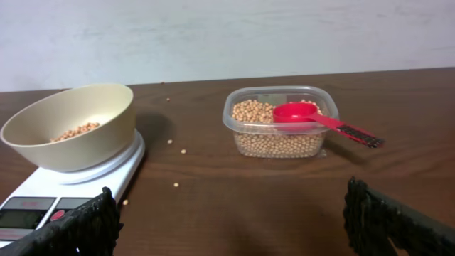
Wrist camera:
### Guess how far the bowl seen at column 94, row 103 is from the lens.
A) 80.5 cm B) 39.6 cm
B) 39.6 cm

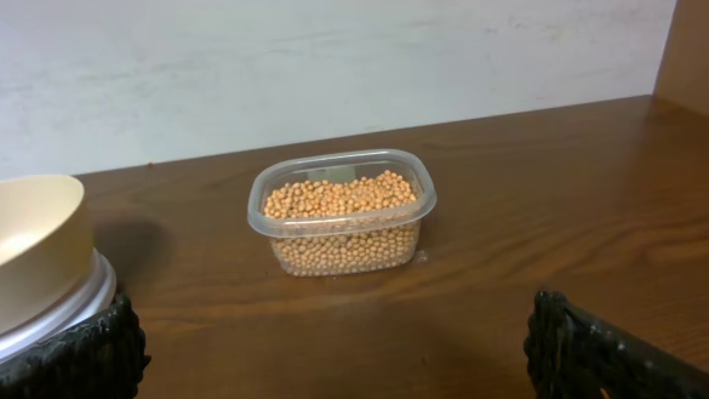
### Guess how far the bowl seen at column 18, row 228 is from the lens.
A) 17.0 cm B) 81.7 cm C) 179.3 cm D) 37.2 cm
D) 37.2 cm

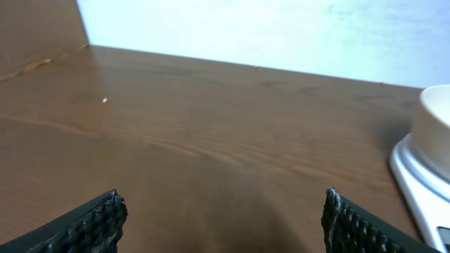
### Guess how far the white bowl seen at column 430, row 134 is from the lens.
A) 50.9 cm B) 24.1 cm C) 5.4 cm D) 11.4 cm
B) 24.1 cm

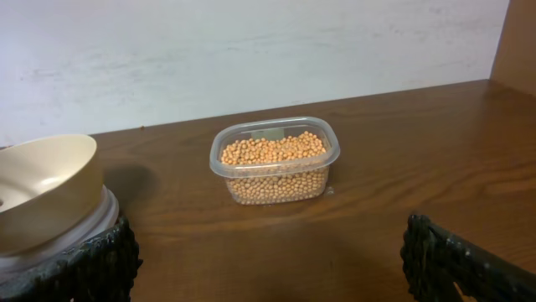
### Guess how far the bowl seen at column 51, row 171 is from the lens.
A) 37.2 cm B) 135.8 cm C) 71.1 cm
A) 37.2 cm

